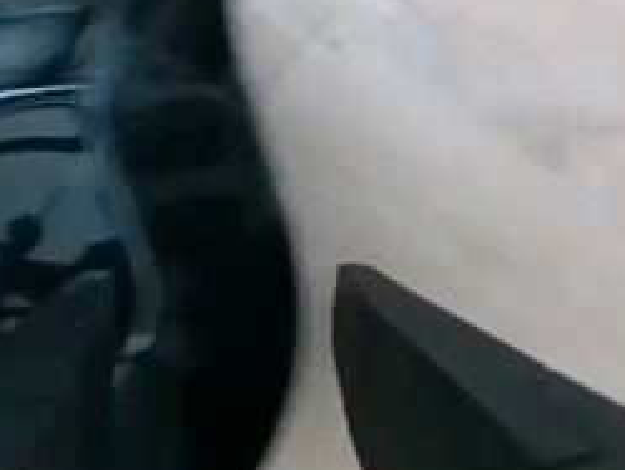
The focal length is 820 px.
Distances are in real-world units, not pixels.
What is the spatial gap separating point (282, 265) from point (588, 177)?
0.145 ft

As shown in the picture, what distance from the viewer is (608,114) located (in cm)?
12.4

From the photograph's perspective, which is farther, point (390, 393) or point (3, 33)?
point (3, 33)

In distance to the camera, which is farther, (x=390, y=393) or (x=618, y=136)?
(x=618, y=136)

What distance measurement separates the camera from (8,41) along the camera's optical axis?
0.112 m

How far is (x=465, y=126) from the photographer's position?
0.123 m

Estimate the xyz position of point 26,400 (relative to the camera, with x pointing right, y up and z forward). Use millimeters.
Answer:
(-24, -14, 67)

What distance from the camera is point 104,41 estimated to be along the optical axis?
114 mm

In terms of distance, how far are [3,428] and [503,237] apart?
0.081 metres

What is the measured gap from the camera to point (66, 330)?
0.267 ft

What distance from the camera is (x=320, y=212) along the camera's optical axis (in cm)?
12.3

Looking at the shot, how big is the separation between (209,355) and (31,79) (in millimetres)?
48

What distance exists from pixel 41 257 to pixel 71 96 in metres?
0.024

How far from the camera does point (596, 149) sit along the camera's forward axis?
0.407 ft

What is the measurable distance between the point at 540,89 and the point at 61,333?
77 mm

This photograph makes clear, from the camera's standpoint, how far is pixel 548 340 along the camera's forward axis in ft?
0.411

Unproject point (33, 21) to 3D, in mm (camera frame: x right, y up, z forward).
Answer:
(-40, 31, 112)

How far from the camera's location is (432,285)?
0.407ft

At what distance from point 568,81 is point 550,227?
0.068ft

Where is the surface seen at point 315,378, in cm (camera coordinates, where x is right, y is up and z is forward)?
(0.0, -2.1, 12.5)
